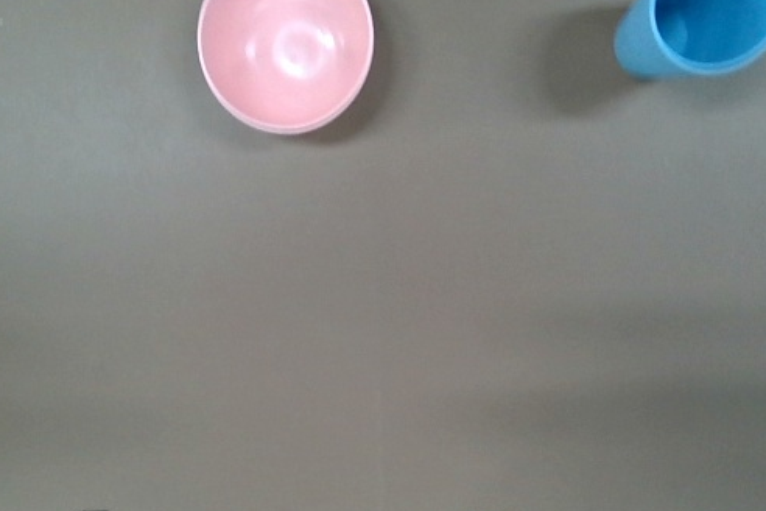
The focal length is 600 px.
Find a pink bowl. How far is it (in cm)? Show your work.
Pixel: (287, 33)
Edges: (198, 36), (372, 36)
Size in the image = 372 - 198 = 174 px
Real size ~ 13.5 cm
Depth = focal length * real size / size in the image = 600 * 13.5 / 174 = 46.6 cm
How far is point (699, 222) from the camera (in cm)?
50.0
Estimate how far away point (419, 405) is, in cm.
55.9
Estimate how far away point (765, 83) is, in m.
0.473
